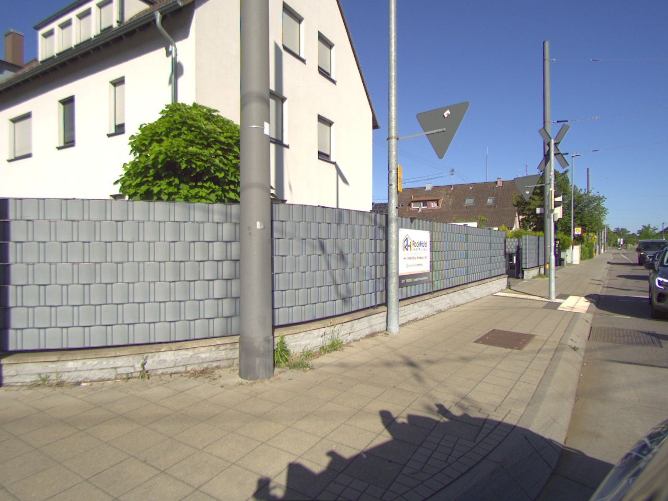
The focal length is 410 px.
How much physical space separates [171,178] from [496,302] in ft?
26.3

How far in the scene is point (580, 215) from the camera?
42130 millimetres

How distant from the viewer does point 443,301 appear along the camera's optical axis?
8939 millimetres

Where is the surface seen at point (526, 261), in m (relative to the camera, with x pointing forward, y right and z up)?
(18.69, 8.40, -0.49)

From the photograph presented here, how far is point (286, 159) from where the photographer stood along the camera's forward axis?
39.7 ft

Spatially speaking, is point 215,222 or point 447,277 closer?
point 215,222

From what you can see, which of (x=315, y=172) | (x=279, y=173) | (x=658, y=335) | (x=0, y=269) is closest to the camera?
(x=0, y=269)

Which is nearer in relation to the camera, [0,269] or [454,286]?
[0,269]

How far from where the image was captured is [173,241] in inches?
166

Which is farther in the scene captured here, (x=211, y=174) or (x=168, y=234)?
(x=211, y=174)

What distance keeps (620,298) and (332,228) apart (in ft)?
37.3

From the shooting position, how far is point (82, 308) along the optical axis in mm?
3878

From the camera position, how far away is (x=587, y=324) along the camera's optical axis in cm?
809

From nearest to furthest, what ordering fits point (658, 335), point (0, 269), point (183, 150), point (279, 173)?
point (0, 269)
point (183, 150)
point (658, 335)
point (279, 173)

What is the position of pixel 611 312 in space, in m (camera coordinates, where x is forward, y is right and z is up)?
(10.07, 6.43, -1.38)

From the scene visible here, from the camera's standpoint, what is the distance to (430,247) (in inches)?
333

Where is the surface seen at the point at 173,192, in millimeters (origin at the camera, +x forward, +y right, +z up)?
(5944, -2361, 817)

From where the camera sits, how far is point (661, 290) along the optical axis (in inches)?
359

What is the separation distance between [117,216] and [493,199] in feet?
199

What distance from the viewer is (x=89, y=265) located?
153 inches

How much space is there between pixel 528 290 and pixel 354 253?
978cm

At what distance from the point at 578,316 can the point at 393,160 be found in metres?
5.11

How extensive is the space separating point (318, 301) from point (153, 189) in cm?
283
